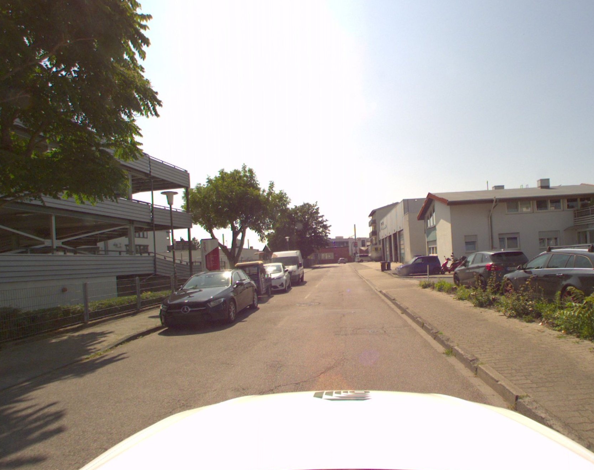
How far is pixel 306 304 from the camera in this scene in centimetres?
1214

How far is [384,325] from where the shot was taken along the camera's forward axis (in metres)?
7.60

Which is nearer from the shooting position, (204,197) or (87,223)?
(87,223)

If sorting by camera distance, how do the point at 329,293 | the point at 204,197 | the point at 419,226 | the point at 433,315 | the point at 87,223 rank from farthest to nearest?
the point at 419,226
the point at 204,197
the point at 87,223
the point at 329,293
the point at 433,315

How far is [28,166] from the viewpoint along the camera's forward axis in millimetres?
9787

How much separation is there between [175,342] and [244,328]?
5.04 ft

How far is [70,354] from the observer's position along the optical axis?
6.88 m

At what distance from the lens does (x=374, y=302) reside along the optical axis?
11794mm

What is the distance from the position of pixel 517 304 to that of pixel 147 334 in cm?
853

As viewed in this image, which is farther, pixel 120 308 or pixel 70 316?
pixel 120 308

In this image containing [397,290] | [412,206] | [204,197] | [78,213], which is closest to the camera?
[397,290]

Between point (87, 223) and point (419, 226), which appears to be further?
point (419, 226)

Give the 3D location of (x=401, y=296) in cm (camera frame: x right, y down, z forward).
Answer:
(386, 221, 1200)

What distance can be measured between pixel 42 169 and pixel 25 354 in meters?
5.41

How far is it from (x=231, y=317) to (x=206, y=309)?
801 millimetres

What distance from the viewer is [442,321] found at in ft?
22.5

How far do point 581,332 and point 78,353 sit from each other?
879 centimetres

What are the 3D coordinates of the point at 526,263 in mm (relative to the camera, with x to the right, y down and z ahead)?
(6284, 756, 8659)

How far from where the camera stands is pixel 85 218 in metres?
18.3

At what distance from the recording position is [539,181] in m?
28.2

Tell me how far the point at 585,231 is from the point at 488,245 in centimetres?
714

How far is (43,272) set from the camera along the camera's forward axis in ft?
52.4

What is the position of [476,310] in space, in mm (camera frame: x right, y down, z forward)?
(4371, 1798, 7759)
